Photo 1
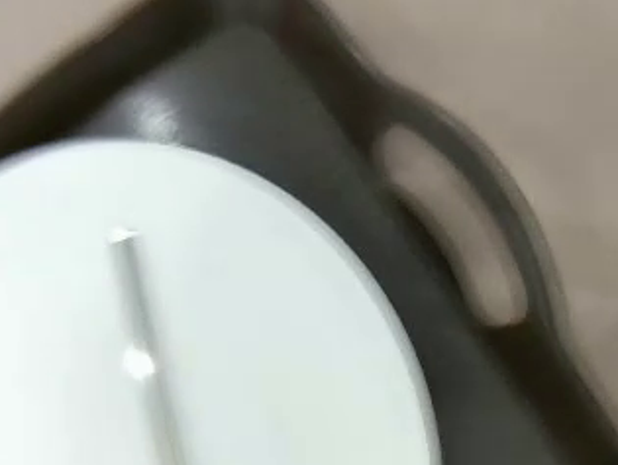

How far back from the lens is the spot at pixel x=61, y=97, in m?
0.295
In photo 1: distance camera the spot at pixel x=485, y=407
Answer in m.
0.252
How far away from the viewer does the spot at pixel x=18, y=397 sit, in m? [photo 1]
0.268
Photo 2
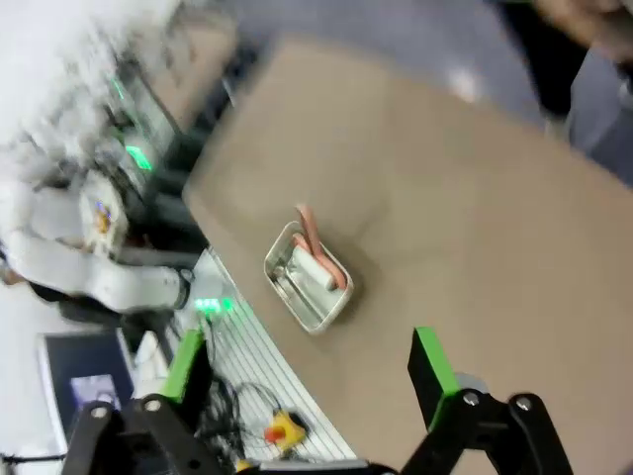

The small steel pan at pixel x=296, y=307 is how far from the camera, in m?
0.642
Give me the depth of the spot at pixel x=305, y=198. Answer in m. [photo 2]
0.726
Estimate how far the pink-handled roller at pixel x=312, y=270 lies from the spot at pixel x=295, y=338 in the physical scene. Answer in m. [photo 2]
0.148
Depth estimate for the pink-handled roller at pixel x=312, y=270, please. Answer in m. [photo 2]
0.637
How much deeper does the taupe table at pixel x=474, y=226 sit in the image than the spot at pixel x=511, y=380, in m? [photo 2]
0.073
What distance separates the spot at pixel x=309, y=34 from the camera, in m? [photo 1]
0.290
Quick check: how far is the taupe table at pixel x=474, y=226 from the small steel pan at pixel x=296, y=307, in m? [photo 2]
0.335
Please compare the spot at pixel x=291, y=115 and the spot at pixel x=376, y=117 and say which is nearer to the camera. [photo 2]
spot at pixel x=376, y=117
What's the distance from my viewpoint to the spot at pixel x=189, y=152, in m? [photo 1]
0.267
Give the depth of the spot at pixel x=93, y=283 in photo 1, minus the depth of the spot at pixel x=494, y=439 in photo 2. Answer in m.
0.183
